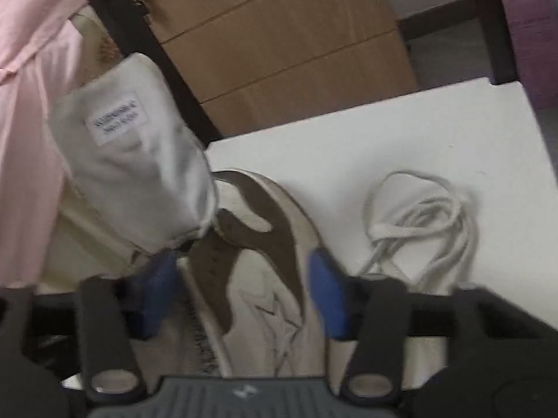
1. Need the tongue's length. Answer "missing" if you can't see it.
approximately 10.3 cm
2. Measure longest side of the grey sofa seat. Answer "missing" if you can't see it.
missing
